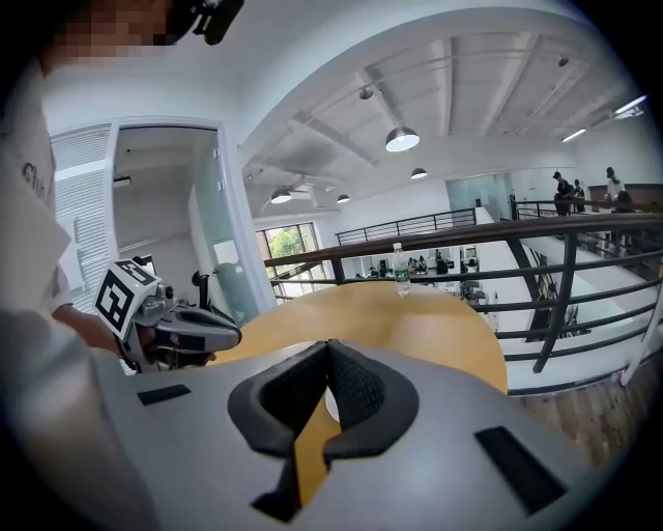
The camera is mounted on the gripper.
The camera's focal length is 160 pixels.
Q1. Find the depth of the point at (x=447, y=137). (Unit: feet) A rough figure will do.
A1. 12 feet.

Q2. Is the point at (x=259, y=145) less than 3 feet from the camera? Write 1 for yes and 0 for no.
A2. 0

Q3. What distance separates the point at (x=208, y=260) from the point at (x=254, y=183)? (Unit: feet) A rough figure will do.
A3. 11 feet.

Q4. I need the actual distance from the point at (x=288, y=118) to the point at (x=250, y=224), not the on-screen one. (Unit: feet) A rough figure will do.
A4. 3 feet.

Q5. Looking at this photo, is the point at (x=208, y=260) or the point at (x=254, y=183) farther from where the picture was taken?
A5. The point at (x=254, y=183).

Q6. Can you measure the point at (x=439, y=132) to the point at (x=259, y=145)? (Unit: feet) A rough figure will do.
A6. 18 feet.

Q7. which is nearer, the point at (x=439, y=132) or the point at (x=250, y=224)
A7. The point at (x=250, y=224).

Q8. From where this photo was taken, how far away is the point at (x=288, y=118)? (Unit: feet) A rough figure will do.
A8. 3 feet.

